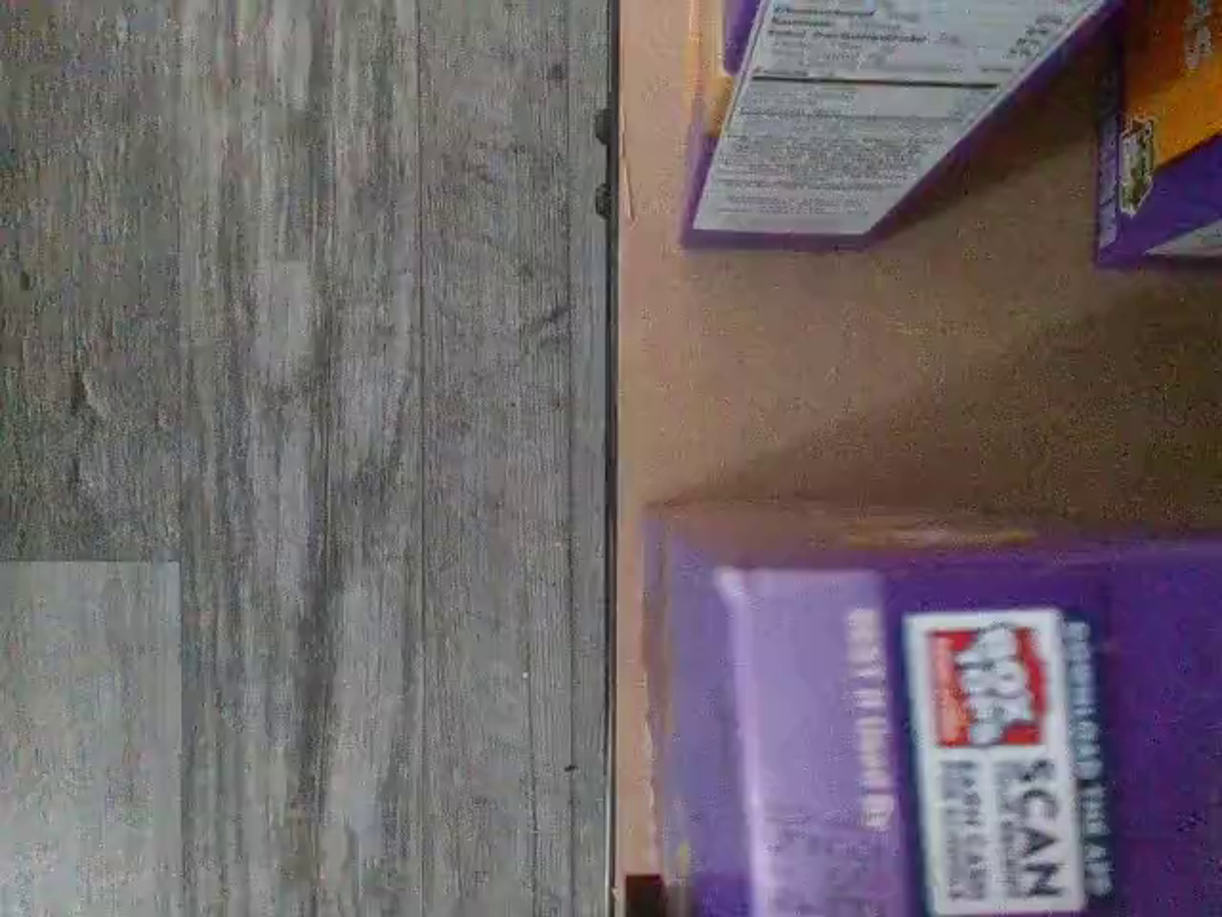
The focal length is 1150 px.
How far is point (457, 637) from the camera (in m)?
0.37
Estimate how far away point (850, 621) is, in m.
0.10
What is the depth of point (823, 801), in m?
0.10
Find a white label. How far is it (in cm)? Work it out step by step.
Position in the image: (986, 669)
Endpoints: (919, 769), (1071, 756)
Size in pixels = sqrt((1071 - 919)**2 + (769 - 756)**2) = 153 px
Real size ~ 1.2 cm
Depth = focal length * real size / size in pixels = 1150 * 1.2 / 153 = 9.0 cm
